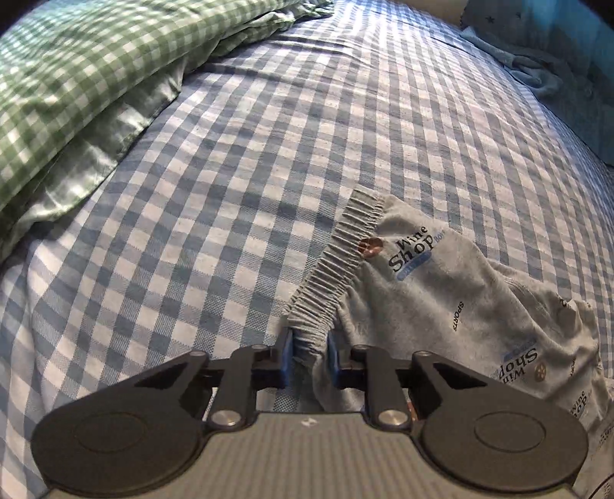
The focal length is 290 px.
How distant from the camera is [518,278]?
0.204m

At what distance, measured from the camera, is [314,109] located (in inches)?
10.79

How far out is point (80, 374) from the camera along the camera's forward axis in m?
0.140

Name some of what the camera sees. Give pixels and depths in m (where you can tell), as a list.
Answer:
- blue-and-white checked bed sheet (250, 173): 0.226 m
- green-and-white checked pillow (77, 96)

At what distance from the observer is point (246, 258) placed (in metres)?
0.195

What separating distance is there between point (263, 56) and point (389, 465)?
426 mm

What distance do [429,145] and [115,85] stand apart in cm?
32.8

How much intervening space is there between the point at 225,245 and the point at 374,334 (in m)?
0.118

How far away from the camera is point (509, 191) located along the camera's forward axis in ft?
0.910

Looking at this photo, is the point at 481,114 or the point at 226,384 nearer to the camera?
the point at 226,384

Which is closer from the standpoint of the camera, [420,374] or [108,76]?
[420,374]

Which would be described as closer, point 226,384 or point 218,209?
point 226,384

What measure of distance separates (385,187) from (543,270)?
8.20 inches

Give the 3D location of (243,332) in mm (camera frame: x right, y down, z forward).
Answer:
(-42, 42, 175)

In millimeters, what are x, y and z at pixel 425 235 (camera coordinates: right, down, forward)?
(82, -22, 190)

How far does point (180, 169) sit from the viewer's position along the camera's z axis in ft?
0.709

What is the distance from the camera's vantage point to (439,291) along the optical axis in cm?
18.4

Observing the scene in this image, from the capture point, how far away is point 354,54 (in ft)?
1.136
